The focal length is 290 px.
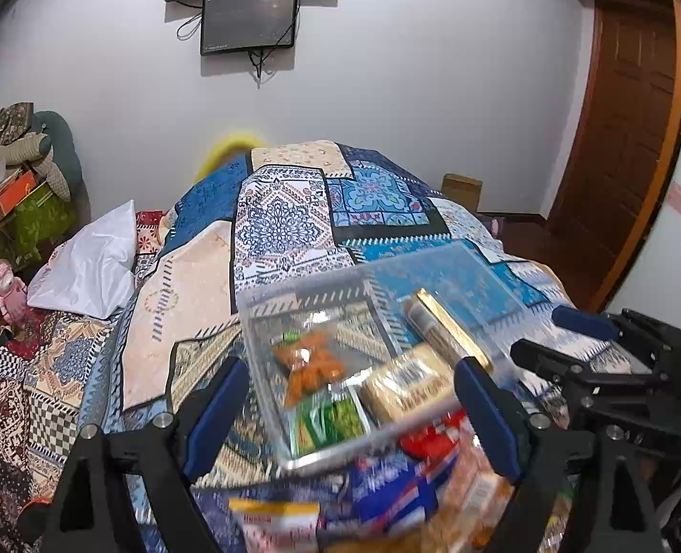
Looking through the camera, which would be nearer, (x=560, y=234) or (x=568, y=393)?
(x=568, y=393)

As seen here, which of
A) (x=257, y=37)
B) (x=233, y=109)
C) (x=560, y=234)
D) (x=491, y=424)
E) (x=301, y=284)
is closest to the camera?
(x=491, y=424)

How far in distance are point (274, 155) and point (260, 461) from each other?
1.795 ft

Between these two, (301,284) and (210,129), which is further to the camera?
(210,129)

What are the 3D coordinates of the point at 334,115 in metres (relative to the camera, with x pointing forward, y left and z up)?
(1.234, 0.036, 0.753)

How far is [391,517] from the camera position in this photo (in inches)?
4.42

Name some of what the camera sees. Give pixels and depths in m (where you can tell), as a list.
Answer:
- white pillow (89,263)
- long gold-striped biscuit pack (442,325): 0.275 m
- green packet (332,416): 0.215 m
- beige cracker pack (407,388): 0.224 m
- brown wooden door (624,130)
- orange snack bag (311,363): 0.242 m

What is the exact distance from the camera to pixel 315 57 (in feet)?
3.367

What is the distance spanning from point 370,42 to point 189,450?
1466mm

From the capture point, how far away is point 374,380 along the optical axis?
9.02 inches

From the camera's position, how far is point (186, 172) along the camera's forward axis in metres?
1.224

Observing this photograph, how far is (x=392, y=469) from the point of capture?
0.457 ft

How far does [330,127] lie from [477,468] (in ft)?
4.606

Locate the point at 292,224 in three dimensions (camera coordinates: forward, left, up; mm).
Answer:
(493, 82, 88)

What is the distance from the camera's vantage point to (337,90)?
1156 millimetres

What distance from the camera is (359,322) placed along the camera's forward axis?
0.323 meters

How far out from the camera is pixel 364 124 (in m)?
1.291

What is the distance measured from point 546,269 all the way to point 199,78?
1414mm
